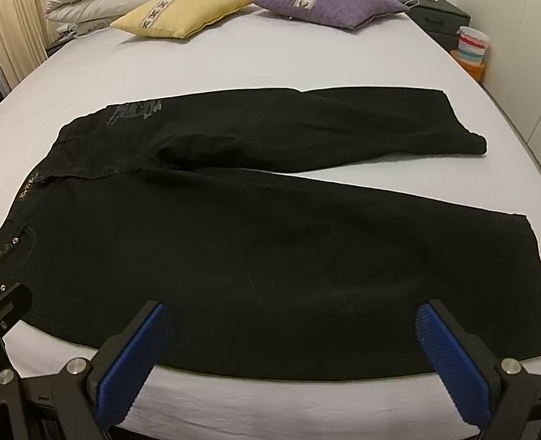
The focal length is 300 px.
Does point (68, 66) appear closer to the camera than point (126, 94) in this picture? Answer in JSON.
Answer: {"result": false}
Does point (252, 209) appear closer to the camera than point (327, 164) in this picture? Answer in JSON.
Answer: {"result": true}
Does point (507, 354) appear closer to the camera than point (488, 287) in this picture? Answer in JSON.
Answer: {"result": true}
Please tell me the depth of point (209, 323) as seen from the camera. Give it in millimeters. Answer in JSON.
Answer: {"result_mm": 248}
I'm wondering how far point (507, 354) is from point (126, 94). Give it in millimeters. Answer in JSON.
Answer: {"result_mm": 790}
